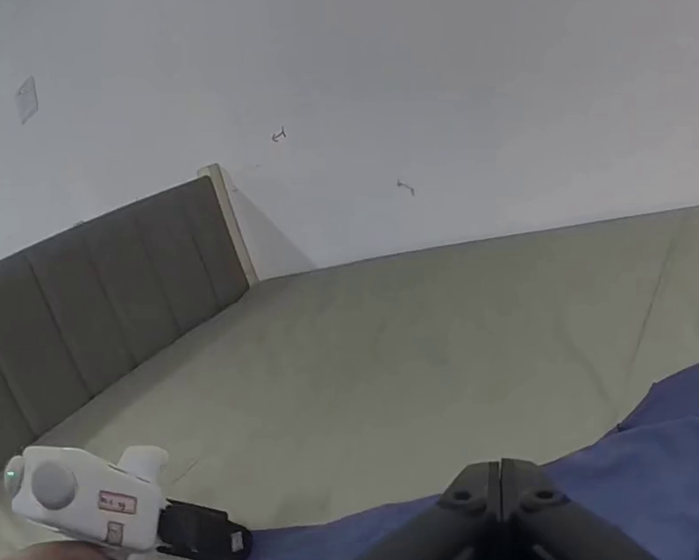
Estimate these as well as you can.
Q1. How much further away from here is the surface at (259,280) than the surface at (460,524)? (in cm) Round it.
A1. Just about 149cm.

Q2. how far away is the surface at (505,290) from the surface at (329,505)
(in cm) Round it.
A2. About 50cm.

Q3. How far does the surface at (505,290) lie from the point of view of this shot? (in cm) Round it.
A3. I'd estimate 82cm.

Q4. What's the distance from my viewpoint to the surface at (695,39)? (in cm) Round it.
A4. 77cm.

